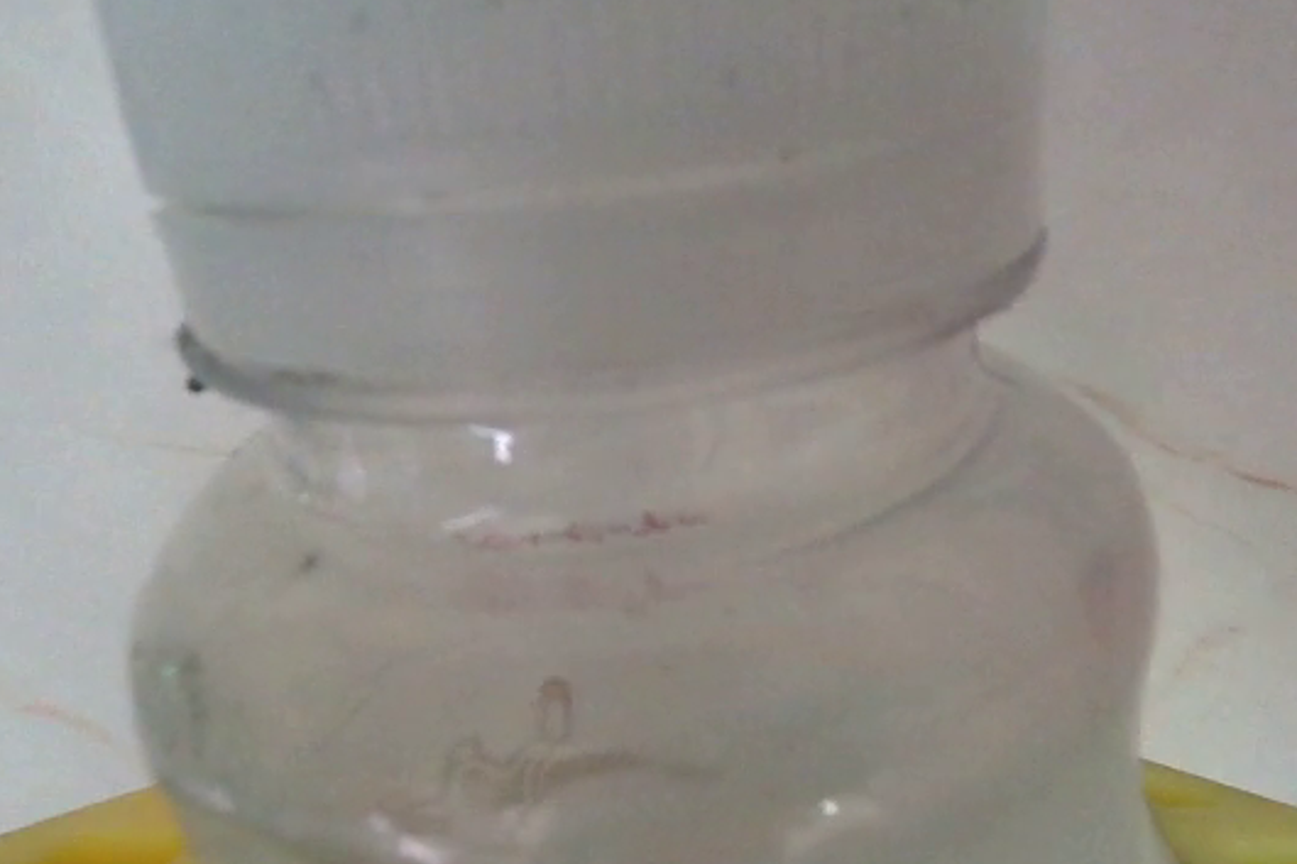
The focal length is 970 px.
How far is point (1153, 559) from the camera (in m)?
0.114
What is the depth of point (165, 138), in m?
0.116
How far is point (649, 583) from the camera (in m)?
0.116
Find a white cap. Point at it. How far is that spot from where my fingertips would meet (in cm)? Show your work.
Where the fingertips would meet: at (708, 794), depth ≈ 9.4 cm
White cap: at (512, 130), depth ≈ 11.4 cm
Forward = object depth - fingertip depth = 11.4 - 9.4 = 2.0 cm
Right of the fingertips ≈ -2.3 cm
Down from the fingertips ≈ -7.1 cm
Distance = √(forward² + right² + down²) = √(2.0² + (-2.3)² + (-7.1)²) = 7.7 cm
